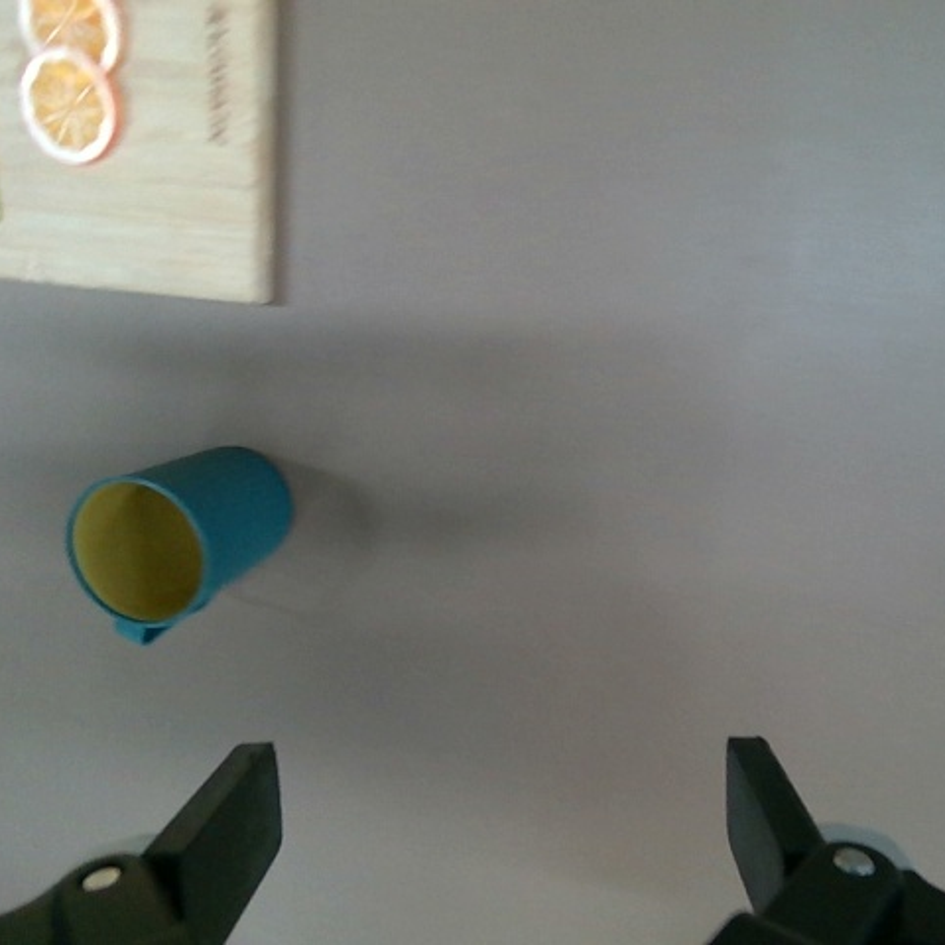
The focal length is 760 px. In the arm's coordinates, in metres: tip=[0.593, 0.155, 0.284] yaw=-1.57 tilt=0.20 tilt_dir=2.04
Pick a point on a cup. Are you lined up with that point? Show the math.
Cup: at (166, 532)
Going straight down, the gripper lands at: (618, 479)
Error right in the picture ~ -0.262 m
Error up in the picture ~ -0.029 m
Picture right, in the arm's axes = (cos(yaw), sin(yaw)) = (cos(-1.57), sin(-1.57)) = (0.001, -1.000)
Picture up, in the arm's axes = (-sin(yaw), cos(yaw)) = (1.000, 0.001)
Move = error right * picture right + error up * picture up = -0.262 * (0.001, -1.000) + (-0.029) * (1.000, 0.001) = (-0.029, 0.262) m
Target = tip + move = (0.593, 0.155) + (-0.029, 0.262) = (0.564, 0.417) m
Distance to move = sqrt((-0.029)**2 + 0.262**2) = 0.264 m
Lined up (within 0.02 m)? 0.264 >= 0.02, so no
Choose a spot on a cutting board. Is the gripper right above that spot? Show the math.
Cutting board: at (170, 217)
Going straight down, the gripper lands at: (618, 479)
Error right in the picture ~ -0.252 m
Error up in the picture ~ 0.150 m
Picture right, in the arm's axes = (cos(yaw), sin(yaw)) = (cos(-1.57), sin(-1.57)) = (0.001, -1.000)
Picture up, in the arm's axes = (-sin(yaw), cos(yaw)) = (1.000, 0.001)
Move = error right * picture right + error up * picture up = -0.252 * (0.001, -1.000) + 0.150 * (1.000, 0.001) = (0.150, 0.252) m
Target = tip + move = (0.593, 0.155) + (0.150, 0.252) = (0.743, 0.407) m
Distance to move = sqrt(0.150**2 + 0.252**2) = 0.293 m
Lined up (within 0.02 m)? 0.293 >= 0.02, so no
